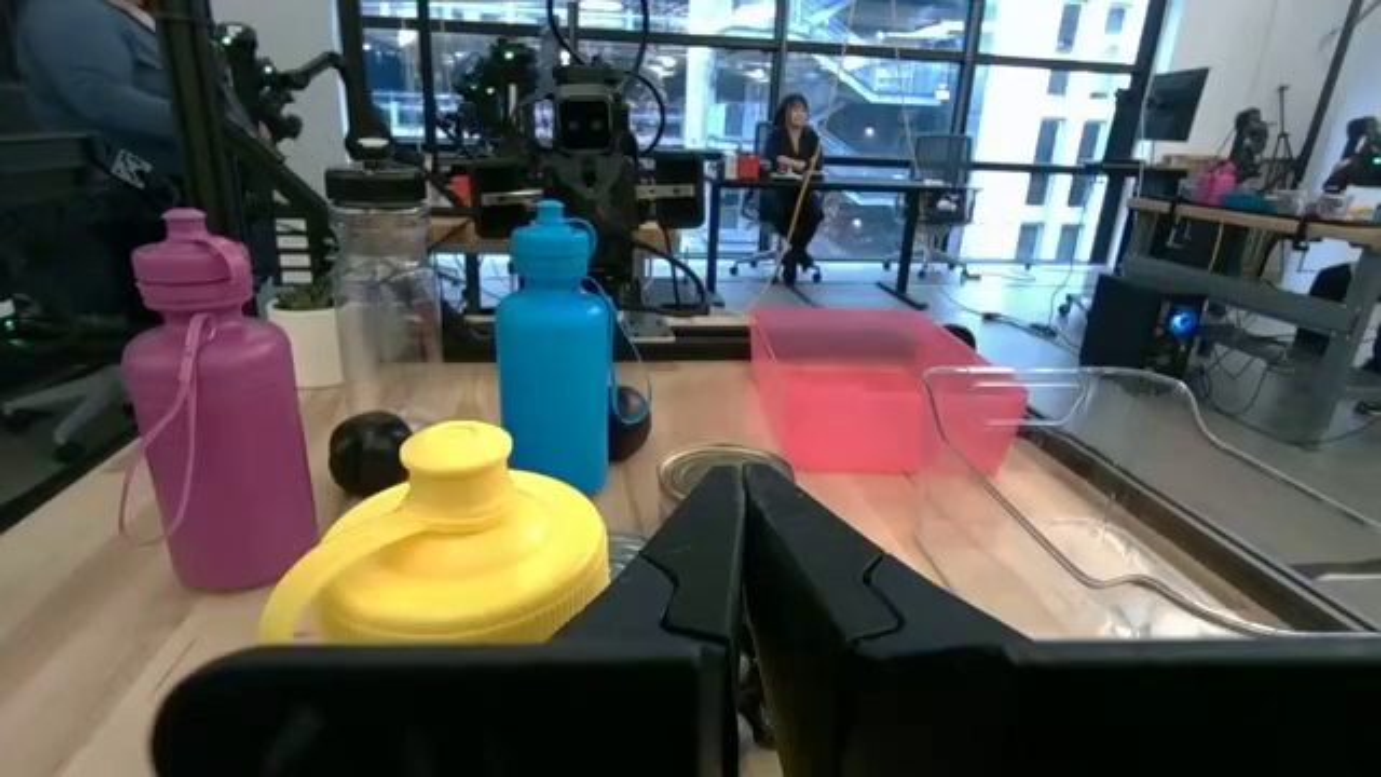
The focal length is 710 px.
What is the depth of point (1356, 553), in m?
2.054
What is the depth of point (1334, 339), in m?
2.751
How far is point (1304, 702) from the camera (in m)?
0.034
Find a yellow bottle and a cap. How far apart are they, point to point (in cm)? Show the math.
Yellow bottle: pixel (458, 525), depth: about 10.4 cm
Cap: pixel (553, 244), depth: about 42.0 cm
Difference across the image: about 11.3 cm
Depth difference = 42.0 - 10.4 = 31.6 cm
Total distance = sqrt(difference across the image^2 + depth difference^2) = sqrt(11.3^2 + 31.6^2) = 33.6 cm
